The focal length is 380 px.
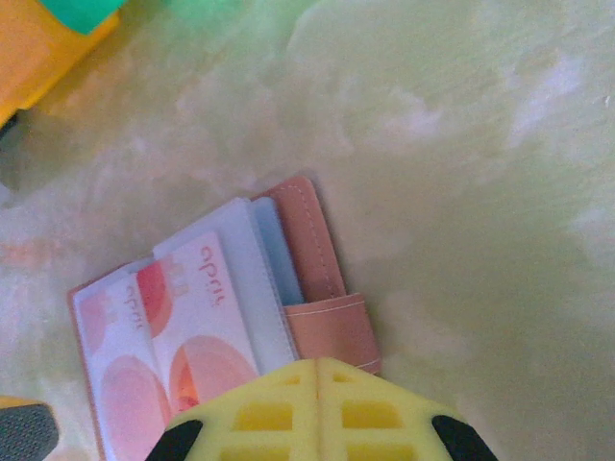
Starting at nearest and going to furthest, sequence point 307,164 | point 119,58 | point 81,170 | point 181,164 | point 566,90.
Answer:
point 566,90
point 307,164
point 181,164
point 119,58
point 81,170

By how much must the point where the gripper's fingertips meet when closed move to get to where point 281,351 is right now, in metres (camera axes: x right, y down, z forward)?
(-0.010, -0.001, 0.017)

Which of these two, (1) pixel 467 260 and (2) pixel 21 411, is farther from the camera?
(2) pixel 21 411

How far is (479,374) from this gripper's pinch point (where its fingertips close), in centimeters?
4.2

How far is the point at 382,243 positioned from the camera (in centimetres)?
10.9

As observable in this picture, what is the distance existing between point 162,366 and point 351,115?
11.7 centimetres

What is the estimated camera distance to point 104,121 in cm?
18.5

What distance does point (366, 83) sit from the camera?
0.110m

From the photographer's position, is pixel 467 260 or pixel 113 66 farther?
pixel 113 66

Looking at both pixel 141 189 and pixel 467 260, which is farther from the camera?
pixel 141 189

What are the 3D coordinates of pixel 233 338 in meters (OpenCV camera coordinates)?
(-0.024, 0.034, 0.119)

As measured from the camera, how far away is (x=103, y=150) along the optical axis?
0.186m

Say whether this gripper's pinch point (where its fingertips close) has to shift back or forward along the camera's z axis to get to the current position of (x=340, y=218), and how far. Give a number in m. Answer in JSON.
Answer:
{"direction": "forward", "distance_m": 0.023}

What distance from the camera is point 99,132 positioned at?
0.615 feet

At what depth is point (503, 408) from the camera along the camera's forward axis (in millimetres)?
93

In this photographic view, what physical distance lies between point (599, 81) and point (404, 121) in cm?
4.4

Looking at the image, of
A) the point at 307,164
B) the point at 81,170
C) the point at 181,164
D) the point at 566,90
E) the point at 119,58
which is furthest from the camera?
the point at 81,170

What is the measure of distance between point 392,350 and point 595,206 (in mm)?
62

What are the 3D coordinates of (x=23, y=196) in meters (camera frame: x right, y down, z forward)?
(-0.184, -0.022, 0.237)

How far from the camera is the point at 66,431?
215 millimetres

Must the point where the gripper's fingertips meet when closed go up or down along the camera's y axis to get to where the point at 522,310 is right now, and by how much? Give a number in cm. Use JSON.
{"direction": "up", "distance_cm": 1.7}

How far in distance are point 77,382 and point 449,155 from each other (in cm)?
22.5

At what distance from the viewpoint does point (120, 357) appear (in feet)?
0.538

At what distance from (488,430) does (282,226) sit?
8.1 cm

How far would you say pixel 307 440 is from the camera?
58 mm

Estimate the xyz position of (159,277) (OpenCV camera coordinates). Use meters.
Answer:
(-0.058, 0.017, 0.142)

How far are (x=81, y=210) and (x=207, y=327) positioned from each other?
4.82 inches
